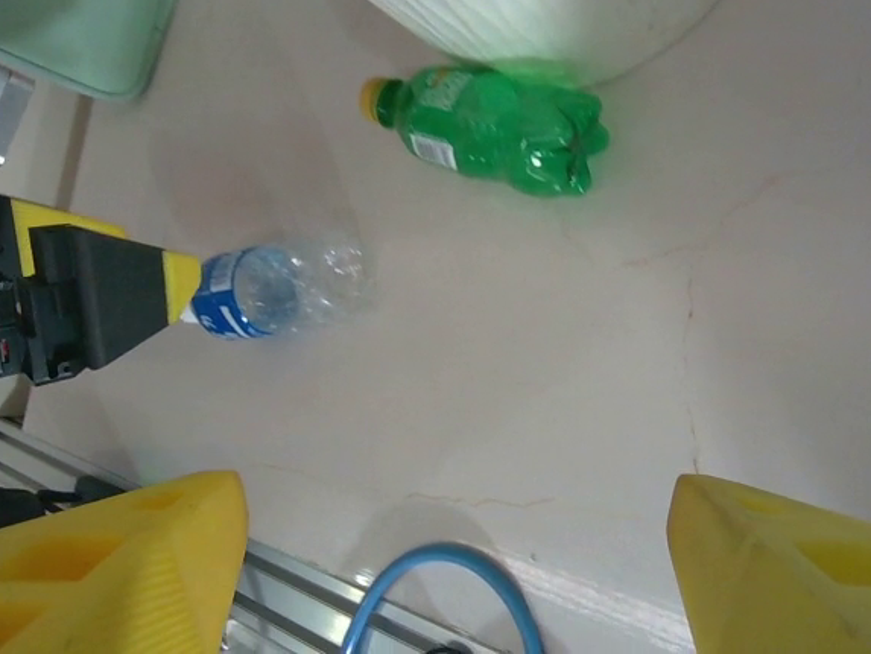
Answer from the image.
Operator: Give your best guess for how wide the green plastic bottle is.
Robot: Probably around 5.7cm.
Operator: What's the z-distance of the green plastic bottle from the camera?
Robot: Somewhere near 31.6cm.
